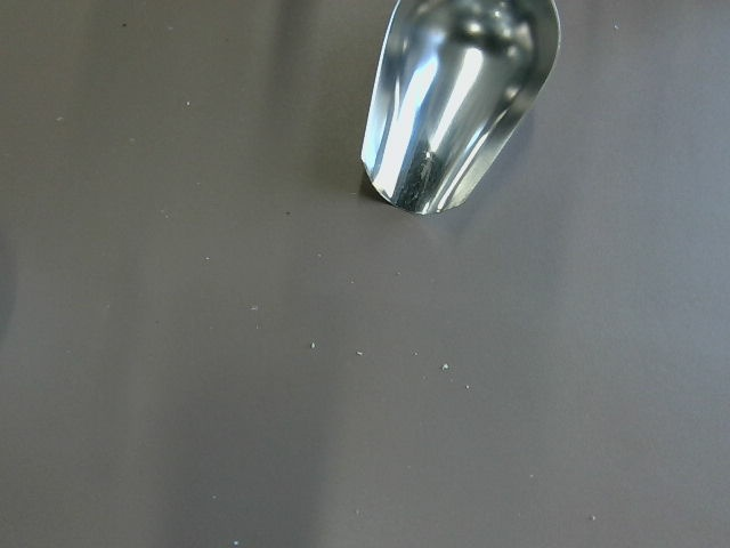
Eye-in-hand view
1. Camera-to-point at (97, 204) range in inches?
13.1 in.
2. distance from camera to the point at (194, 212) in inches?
13.0 in.
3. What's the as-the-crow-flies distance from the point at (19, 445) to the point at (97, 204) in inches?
6.0 in.
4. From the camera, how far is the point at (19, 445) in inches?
12.5 in.
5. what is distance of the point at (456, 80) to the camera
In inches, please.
12.5 in.
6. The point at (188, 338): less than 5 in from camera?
No.
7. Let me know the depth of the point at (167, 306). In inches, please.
12.8 in.
